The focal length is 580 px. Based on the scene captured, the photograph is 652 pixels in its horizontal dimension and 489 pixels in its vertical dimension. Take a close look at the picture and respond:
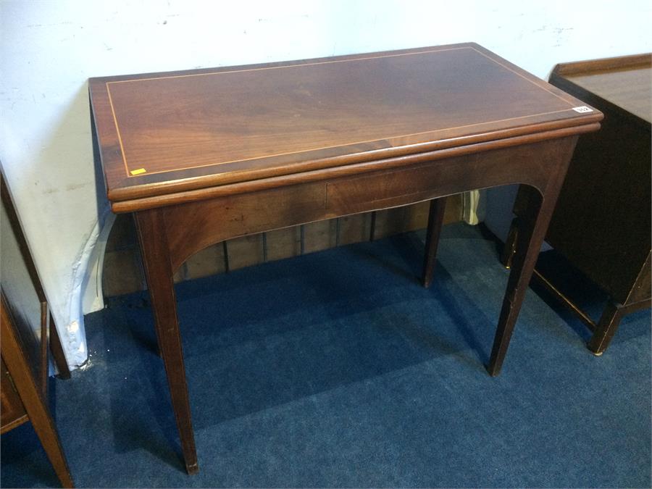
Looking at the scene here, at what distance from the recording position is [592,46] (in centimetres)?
179

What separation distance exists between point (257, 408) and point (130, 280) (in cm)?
57

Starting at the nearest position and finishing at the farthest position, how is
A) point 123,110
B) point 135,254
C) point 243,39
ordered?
point 123,110
point 243,39
point 135,254

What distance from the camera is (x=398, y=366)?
163cm

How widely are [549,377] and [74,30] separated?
58.0 inches

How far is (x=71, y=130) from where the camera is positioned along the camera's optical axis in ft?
4.41

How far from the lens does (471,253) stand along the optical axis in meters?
2.06

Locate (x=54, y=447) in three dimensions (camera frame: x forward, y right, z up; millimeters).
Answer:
(1206, -563, -421)

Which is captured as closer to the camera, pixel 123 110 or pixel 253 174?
pixel 253 174

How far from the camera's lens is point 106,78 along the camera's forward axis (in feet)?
4.23

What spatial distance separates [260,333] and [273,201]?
2.54 feet

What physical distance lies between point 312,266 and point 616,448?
101 centimetres

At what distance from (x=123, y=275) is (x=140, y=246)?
0.80 meters

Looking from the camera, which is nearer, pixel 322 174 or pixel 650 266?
pixel 322 174

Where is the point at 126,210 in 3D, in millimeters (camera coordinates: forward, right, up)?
(901, -309, 53)

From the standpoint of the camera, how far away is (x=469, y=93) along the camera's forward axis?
1.28m

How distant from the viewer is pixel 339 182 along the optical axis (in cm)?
105

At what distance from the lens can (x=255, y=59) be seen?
56.7 inches

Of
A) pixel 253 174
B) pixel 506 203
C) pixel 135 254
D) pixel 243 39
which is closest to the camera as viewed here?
pixel 253 174

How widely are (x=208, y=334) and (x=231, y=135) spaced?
79 cm

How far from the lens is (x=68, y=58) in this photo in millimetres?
1264

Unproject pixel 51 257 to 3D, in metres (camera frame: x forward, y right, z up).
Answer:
(1.49, -0.70, -0.03)

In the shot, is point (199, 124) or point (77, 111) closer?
point (199, 124)
